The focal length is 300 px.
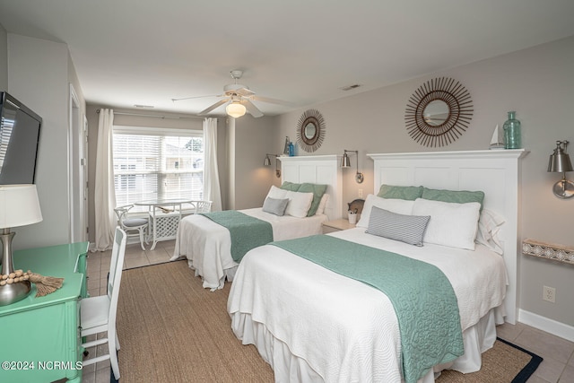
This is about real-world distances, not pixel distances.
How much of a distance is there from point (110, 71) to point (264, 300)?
2.87 meters

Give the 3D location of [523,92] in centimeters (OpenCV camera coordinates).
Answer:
(205, -86, 260)

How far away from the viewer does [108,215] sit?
5.00 meters

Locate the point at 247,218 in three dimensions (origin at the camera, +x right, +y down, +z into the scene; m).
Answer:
(-0.54, 0.36, 4.04)

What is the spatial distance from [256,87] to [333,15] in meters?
1.90

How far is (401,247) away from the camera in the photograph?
2547mm

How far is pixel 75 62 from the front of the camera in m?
2.89

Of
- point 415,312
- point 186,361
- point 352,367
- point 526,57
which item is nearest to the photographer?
point 352,367

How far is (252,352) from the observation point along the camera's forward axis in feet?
7.30

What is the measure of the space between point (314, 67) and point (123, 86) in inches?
95.9

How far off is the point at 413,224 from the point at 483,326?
914mm

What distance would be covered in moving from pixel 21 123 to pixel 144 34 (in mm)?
1047

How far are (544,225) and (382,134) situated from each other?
6.25ft

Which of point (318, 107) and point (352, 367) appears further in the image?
point (318, 107)

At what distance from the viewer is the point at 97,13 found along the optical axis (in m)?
2.00

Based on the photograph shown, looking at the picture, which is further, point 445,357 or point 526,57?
point 526,57

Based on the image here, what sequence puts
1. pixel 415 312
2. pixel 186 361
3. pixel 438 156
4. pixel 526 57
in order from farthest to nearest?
pixel 438 156 > pixel 526 57 > pixel 186 361 > pixel 415 312

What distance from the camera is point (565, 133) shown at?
2.38 meters

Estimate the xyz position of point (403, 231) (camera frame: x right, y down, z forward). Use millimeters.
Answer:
(1044, 363, 2697)

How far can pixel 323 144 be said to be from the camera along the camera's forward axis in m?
4.78

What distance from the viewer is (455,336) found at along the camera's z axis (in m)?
1.83

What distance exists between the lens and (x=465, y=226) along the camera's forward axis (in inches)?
99.6

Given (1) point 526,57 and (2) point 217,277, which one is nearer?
(1) point 526,57
